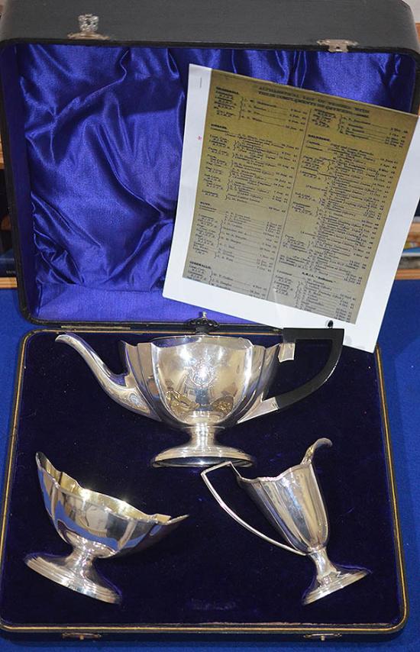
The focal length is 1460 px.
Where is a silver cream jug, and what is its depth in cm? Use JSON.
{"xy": [295, 519], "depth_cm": 131.1}
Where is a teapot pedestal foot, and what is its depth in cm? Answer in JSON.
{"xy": [201, 456], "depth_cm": 133.7}
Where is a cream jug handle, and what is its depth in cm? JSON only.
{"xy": [235, 514], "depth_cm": 132.7}
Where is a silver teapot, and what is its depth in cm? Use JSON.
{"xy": [205, 385], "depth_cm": 137.5}
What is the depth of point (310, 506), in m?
1.315
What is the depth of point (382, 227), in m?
1.402
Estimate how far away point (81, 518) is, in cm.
127.9
